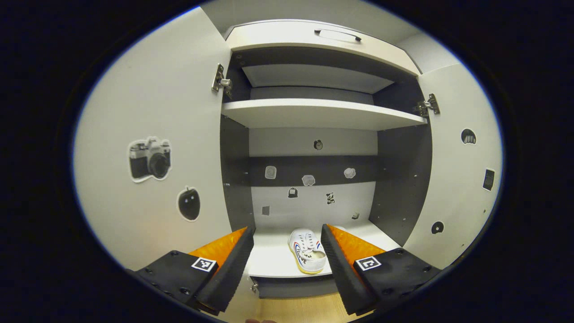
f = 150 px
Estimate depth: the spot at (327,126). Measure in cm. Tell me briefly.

From where the picture was taken, the spot at (327,126) is about 47.5 cm away.

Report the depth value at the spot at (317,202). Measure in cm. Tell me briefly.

Seen from the camera, the spot at (317,202) lies at a depth of 54.9 cm.

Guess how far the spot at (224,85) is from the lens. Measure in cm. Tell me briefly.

Along the camera's viewing axis, the spot at (224,85) is 20.9 cm out.

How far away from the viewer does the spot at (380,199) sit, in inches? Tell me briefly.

The estimated depth of the spot at (380,199) from the camera is 19.3 in.

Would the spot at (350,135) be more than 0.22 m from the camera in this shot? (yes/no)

Yes.

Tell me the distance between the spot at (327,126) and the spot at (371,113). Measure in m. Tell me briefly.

The distance separating the spot at (327,126) and the spot at (371,113) is roughly 0.211 m.

